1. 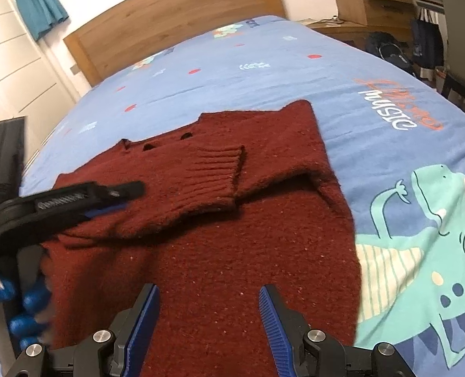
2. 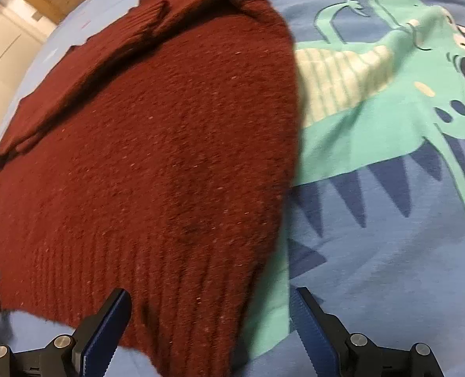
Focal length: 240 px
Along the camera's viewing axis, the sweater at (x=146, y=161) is 145 mm out.
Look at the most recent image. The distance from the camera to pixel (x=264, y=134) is 117 mm.
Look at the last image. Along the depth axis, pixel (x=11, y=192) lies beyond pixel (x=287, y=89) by 124 mm.
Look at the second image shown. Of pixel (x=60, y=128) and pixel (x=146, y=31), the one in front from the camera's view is pixel (x=146, y=31).
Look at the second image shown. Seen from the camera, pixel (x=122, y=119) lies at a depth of 172 mm.
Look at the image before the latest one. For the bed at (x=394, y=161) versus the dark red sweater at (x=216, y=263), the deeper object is the bed.
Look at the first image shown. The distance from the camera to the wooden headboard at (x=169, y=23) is 1431 mm.
